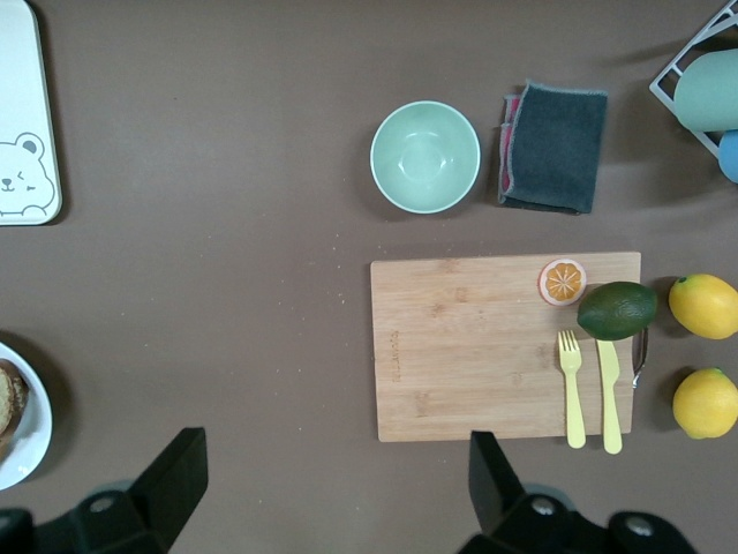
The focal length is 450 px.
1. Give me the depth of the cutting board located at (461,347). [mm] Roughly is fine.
561 mm.
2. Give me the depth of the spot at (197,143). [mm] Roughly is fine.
544 mm.
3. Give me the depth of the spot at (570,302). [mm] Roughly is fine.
546 mm.
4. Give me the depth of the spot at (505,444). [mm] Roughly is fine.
594 mm.
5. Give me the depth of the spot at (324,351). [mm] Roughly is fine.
583 mm.
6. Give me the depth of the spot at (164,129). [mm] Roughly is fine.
543 mm.
